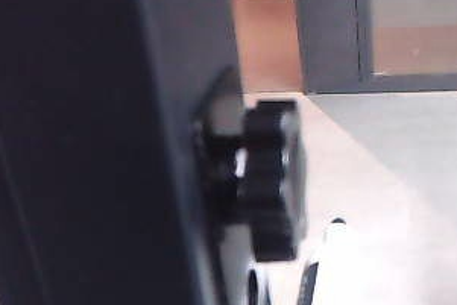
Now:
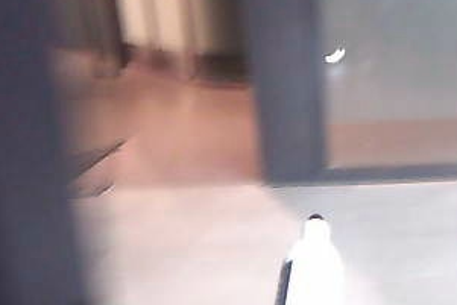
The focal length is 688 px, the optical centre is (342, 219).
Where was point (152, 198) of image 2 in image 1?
hidden
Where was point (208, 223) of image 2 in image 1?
hidden
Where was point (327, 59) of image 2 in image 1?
out of view
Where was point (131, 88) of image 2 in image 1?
out of view
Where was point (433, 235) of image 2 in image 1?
out of view
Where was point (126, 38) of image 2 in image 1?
out of view
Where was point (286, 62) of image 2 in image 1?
out of view
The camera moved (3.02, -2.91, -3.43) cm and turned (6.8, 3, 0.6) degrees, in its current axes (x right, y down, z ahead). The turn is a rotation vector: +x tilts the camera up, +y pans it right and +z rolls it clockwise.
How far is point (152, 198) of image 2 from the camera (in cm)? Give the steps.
Match in image 1: hidden, so can't triangulate
Depth by eye ≈ 284.5 cm
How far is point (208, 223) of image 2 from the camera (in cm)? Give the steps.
Match in image 1: hidden, so can't triangulate
Depth by eye ≈ 255.6 cm
